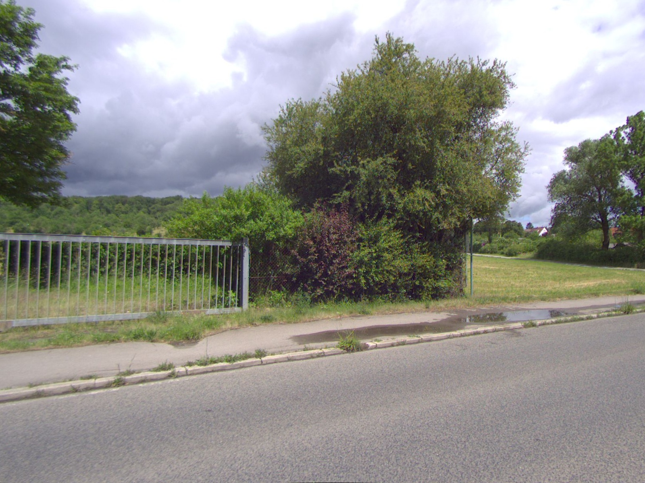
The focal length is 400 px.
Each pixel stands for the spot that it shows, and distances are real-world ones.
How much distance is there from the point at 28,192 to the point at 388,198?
46.5 ft

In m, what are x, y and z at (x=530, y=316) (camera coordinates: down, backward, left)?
(1.69, -9.19, -4.90)

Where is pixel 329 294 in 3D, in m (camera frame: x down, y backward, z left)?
(1.29, -10.00, -0.18)

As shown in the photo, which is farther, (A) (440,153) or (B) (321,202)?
(B) (321,202)

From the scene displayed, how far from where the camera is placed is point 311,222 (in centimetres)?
1025

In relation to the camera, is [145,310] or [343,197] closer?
[145,310]

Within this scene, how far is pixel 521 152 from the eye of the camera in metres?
13.1

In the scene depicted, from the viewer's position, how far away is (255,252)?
1046 cm

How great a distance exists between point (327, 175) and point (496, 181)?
5.86m

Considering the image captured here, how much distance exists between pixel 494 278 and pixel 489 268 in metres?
8.70

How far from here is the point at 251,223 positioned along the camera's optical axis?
31.9 feet

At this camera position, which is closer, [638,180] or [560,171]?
[638,180]

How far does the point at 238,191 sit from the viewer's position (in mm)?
10188

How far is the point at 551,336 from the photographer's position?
7.21 m

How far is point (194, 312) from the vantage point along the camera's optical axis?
29.8 feet

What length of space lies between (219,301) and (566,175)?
2057 inches

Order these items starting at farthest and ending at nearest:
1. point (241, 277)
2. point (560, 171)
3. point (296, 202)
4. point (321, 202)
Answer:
point (560, 171), point (296, 202), point (321, 202), point (241, 277)

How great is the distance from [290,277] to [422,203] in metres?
4.31

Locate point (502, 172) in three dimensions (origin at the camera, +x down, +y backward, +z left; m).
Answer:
(-2.16, -12.72, -5.85)

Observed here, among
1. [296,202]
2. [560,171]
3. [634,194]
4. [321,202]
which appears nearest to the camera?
[321,202]

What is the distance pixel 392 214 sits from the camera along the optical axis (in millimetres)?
11242

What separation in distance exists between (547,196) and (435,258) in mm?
45701

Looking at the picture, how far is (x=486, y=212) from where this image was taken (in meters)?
13.4
